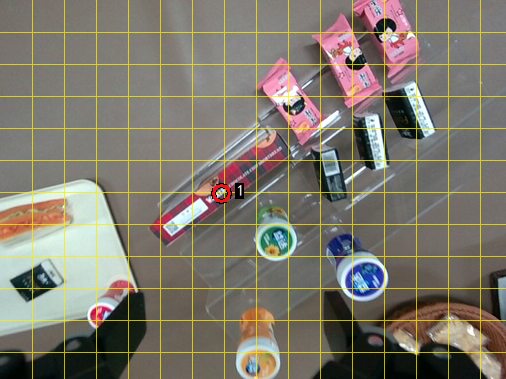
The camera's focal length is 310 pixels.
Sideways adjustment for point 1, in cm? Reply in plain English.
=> Roughly 4.2cm to the left.
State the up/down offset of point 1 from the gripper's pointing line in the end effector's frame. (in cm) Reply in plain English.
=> 1.2cm up.
